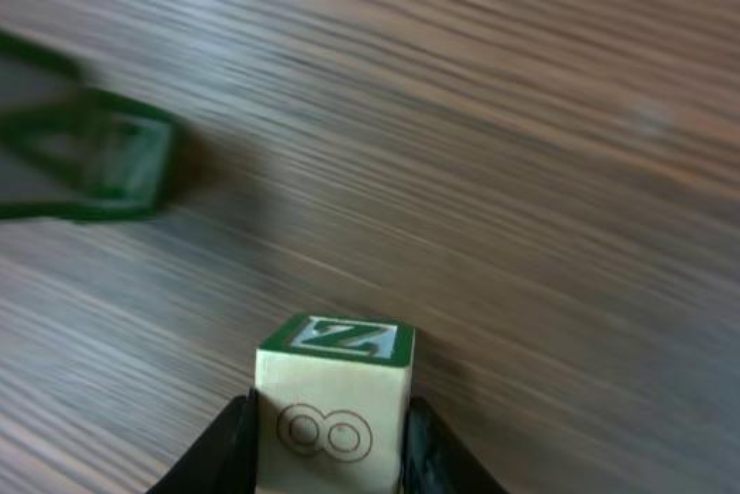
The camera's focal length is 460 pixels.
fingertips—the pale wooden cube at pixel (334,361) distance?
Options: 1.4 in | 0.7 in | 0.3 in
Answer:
0.7 in
